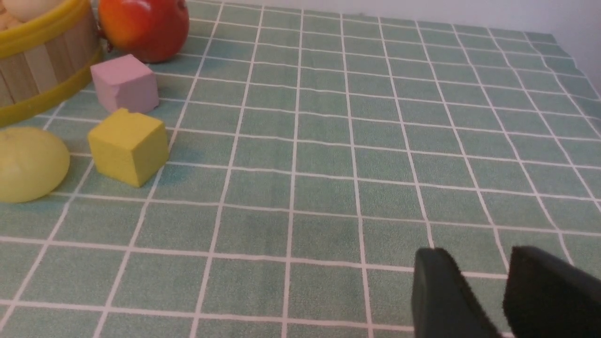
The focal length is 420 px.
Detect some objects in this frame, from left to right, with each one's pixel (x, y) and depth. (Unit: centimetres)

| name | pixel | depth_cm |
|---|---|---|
| yellow potato | [34, 162] | 26.2 |
| yellow wooden basket | [45, 60] | 32.8 |
| pink cube | [124, 81] | 32.6 |
| yellow cube | [127, 147] | 27.4 |
| red apple | [152, 31] | 37.2 |

